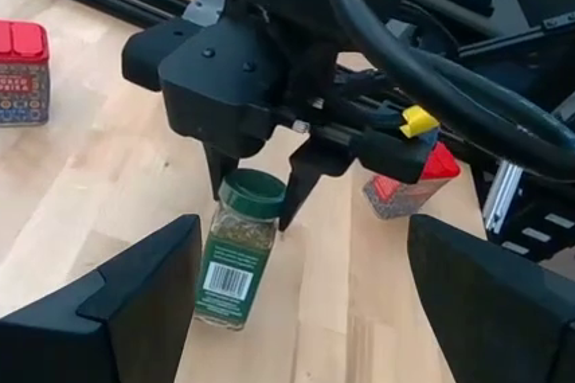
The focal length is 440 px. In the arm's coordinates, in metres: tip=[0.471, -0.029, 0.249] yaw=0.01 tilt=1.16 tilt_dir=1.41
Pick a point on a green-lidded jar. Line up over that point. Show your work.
Green-lidded jar: at (242, 231)
Going straight down, the gripper lands: below the picture
Offset right in the picture: about 0.026 m
Offset up in the picture: about 0.100 m
Picture right, in the arm's axes = (cos(yaw), sin(yaw)) = (cos(0.01), sin(0.01)) = (1.000, 0.010)
Picture up, in the arm's axes = (-sin(yaw), cos(yaw)) = (-0.010, 1.000)
Move = offset right * picture right + offset up * picture up = 0.026 * (1.000, 0.010) + 0.100 * (-0.010, 1.000) = (0.025, 0.100) m
Goal = tip + move = (0.471, -0.029) + (0.025, 0.100) = (0.496, 0.071) m
Length of the move = sqrt(0.025^2 + 0.100^2) = 0.103 m
Already lined up (within 0.02 m)? 0.103 >= 0.02, so no
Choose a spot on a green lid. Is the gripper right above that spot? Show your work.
Green lid: at (251, 192)
Going straight down, the gripper lands: below the picture
Offset right in the picture: about 0.025 m
Offset up in the picture: about 0.114 m
Picture right, in the arm's axes = (cos(yaw), sin(yaw)) = (cos(0.01), sin(0.01)) = (1.000, 0.010)
Picture up, in the arm's axes = (-sin(yaw), cos(yaw)) = (-0.010, 1.000)
Move = offset right * picture right + offset up * picture up = 0.025 * (1.000, 0.010) + 0.114 * (-0.010, 1.000) = (0.024, 0.114) m
Goal = tip + move = (0.471, -0.029) + (0.024, 0.114) = (0.495, 0.085) m
Length of the move = sqrt(0.024^2 + 0.114^2) = 0.116 m
Lined up (within 0.02 m)? 0.116 >= 0.02, so no
